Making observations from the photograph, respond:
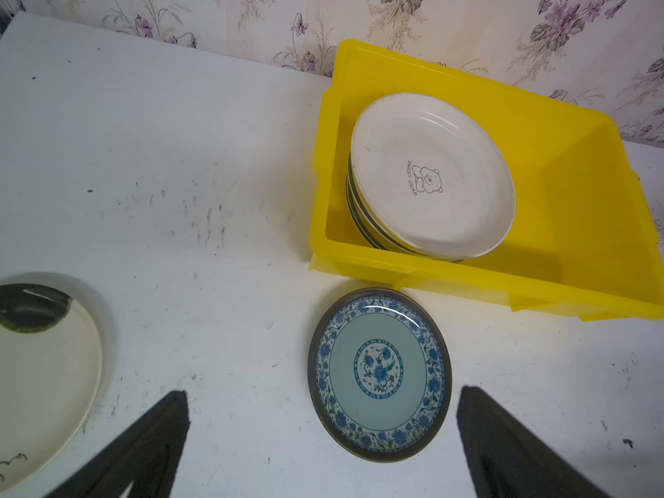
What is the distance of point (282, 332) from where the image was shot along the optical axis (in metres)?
0.291

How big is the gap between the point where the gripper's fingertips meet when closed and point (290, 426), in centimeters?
20.5

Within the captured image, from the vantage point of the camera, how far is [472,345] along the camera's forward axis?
32.9 cm

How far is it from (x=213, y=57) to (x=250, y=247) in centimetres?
27.8

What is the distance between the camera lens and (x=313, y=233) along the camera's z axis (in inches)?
9.05

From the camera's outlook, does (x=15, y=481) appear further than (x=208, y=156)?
No

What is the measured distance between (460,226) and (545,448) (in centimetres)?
28.3

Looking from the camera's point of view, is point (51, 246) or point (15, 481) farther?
point (51, 246)

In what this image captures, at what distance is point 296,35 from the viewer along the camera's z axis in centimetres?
40.1

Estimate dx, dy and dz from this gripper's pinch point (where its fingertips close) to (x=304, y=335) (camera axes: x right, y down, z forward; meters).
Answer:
(-0.027, 0.036, 0.201)

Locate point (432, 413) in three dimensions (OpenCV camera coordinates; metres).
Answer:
(0.101, 0.156, 0.286)

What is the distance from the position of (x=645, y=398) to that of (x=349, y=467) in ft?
1.236

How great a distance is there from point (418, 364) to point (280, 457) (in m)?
0.161

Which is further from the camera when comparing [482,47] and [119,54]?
[482,47]

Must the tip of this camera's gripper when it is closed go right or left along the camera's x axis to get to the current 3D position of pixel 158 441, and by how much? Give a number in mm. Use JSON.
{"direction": "left", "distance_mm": 46}

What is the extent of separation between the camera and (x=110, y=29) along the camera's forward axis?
15.19 inches

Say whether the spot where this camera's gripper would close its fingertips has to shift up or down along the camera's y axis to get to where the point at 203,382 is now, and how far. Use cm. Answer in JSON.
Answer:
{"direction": "down", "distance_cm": 6.8}

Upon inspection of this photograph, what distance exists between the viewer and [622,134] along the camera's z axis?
0.561 metres

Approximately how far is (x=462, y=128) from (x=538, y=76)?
248mm

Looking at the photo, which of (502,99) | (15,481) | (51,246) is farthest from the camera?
(502,99)

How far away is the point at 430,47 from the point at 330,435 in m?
0.497

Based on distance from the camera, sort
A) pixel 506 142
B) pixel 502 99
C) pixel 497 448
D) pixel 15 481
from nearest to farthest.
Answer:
1. pixel 497 448
2. pixel 15 481
3. pixel 502 99
4. pixel 506 142

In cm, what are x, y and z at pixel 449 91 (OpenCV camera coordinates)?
(14.4, -18.2, 34.5)

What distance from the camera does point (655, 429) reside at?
339mm

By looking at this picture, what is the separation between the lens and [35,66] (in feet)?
1.088

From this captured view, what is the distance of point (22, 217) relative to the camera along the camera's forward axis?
275 millimetres

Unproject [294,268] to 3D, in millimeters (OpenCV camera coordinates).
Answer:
(-44, 21, 315)
